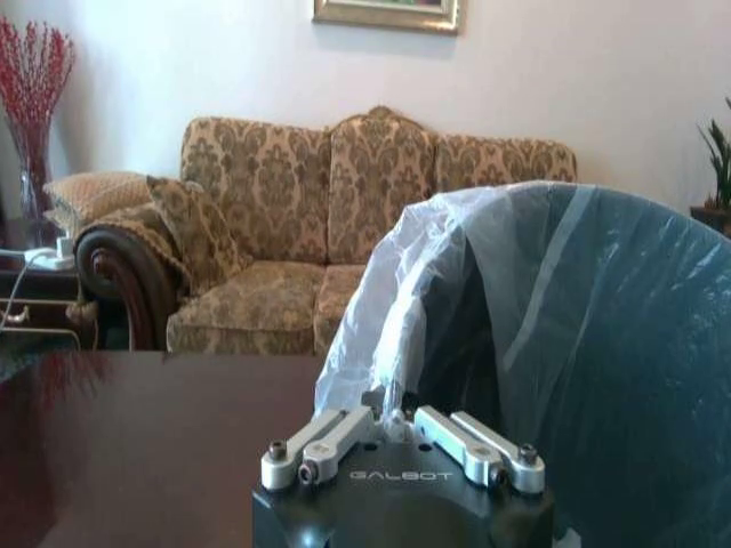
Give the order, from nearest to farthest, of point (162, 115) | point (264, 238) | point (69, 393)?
point (69, 393) < point (264, 238) < point (162, 115)

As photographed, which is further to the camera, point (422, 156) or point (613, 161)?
point (613, 161)

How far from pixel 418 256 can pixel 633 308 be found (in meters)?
0.144

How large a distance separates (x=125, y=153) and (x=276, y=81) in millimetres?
941

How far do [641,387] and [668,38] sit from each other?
2.657 metres

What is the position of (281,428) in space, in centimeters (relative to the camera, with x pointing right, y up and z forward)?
(-17.9, -22.7, 73.7)

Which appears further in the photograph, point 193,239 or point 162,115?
point 162,115

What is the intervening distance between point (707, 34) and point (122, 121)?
3375 mm

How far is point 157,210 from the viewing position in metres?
1.444

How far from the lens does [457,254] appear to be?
0.750ft

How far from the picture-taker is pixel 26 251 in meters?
1.491

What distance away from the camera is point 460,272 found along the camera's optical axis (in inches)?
9.18

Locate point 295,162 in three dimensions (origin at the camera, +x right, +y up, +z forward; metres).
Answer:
(-0.386, 0.437, 1.885)

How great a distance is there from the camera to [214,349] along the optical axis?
1333 millimetres

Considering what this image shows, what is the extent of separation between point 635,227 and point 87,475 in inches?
30.97

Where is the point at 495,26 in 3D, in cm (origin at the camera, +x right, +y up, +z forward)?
(69.9, 105.9, 208.1)

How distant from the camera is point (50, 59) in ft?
6.443

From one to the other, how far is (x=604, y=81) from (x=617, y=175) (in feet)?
1.396

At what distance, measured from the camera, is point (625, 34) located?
211.1 centimetres

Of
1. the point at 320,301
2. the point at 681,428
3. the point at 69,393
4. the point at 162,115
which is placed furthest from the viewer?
the point at 162,115

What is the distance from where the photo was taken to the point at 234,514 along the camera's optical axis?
1.830 feet

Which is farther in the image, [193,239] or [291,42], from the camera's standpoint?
[291,42]

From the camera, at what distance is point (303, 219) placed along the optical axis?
1.894 meters
